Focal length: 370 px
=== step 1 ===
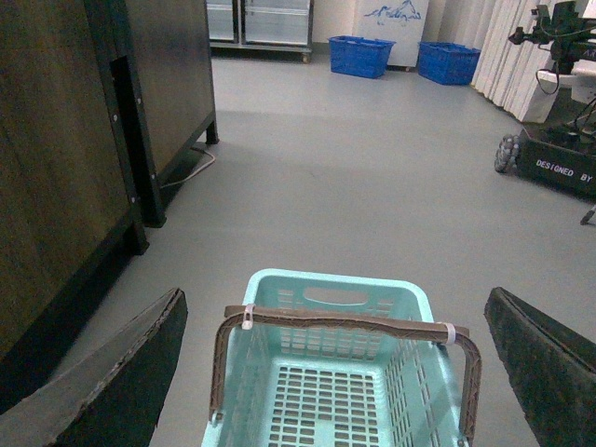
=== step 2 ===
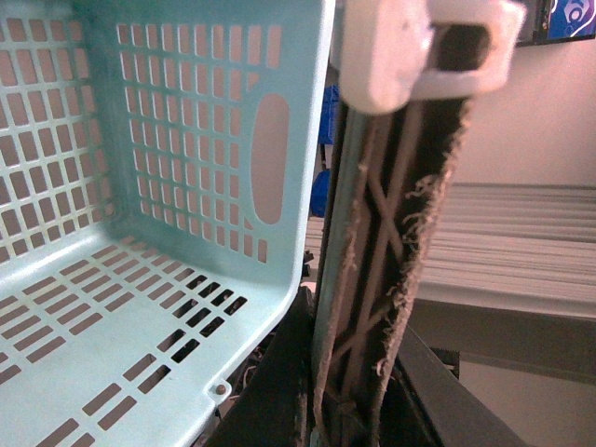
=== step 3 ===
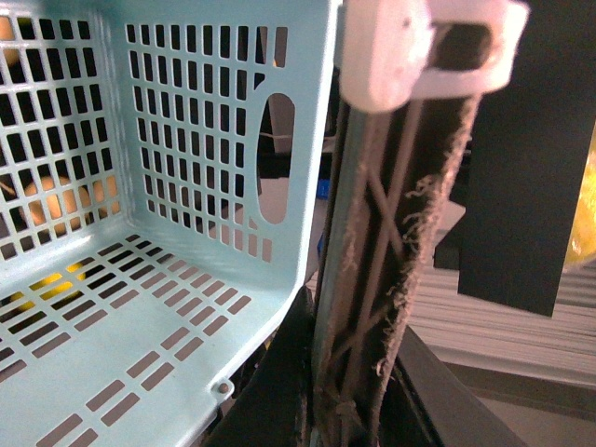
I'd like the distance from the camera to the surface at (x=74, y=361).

26 cm

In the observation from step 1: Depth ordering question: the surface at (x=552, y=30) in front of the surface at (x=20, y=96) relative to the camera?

no

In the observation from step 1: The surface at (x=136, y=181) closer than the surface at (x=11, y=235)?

no

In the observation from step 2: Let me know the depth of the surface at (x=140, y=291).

32 cm

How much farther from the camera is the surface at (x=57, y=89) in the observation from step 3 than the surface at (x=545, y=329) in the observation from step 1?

21 cm

